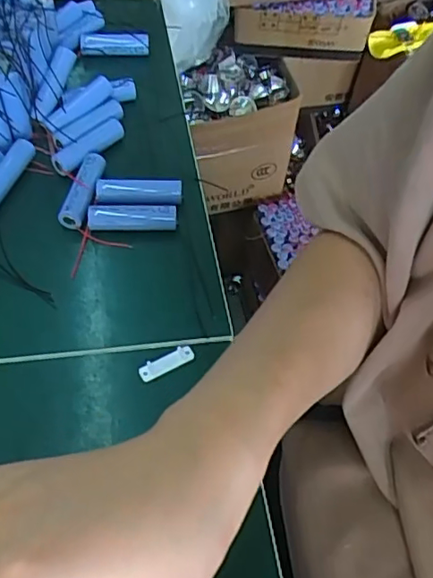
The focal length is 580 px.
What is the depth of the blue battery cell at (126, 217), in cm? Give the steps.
Edges: (87, 218), (177, 218)
True span ≈ 6.7 cm
Span in the image = 177 − 87 = 90 px
Distance = focal length × true span / span in the image = 580 × 6.7 / 90 = 43.2 cm
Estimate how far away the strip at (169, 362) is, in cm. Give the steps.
Edges: (139, 376), (192, 350)
True span ≈ 3.8 cm
Span in the image = √((192 − 139)² + (376 − 350)²) = 59 px
Distance = focal length × true span / span in the image = 580 × 3.8 / 59 = 37.4 cm
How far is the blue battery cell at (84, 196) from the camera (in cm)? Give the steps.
Edges: (98, 154), (66, 228)
True span ≈ 6.2 cm
Span in the image = √((98 − 66)² + (228 − 154)²) = 81 px
Distance = focal length × true span / span in the image = 580 × 6.2 / 81 = 44.4 cm
